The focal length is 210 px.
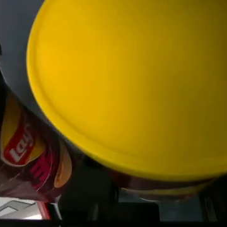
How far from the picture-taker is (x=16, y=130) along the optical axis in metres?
0.12

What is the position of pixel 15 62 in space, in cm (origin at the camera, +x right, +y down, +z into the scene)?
(-16.3, -8.5, 36.7)

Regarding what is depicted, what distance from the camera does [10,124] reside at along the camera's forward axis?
0.390 feet

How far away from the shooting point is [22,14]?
16.81 inches

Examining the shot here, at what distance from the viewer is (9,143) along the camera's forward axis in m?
0.12

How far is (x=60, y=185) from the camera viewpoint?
0.19m

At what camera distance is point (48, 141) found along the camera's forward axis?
0.543 ft

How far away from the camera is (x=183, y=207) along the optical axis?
23.0 centimetres

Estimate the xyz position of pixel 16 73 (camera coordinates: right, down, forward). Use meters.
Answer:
(-0.157, -0.065, 0.356)

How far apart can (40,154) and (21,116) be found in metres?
0.04

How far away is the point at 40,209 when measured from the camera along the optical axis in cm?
25.9

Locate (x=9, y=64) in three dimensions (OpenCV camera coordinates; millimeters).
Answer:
(-173, -83, 368)

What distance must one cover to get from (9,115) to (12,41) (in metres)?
0.33

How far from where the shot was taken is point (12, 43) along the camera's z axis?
0.39 metres

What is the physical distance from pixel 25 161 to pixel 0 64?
28.7 cm
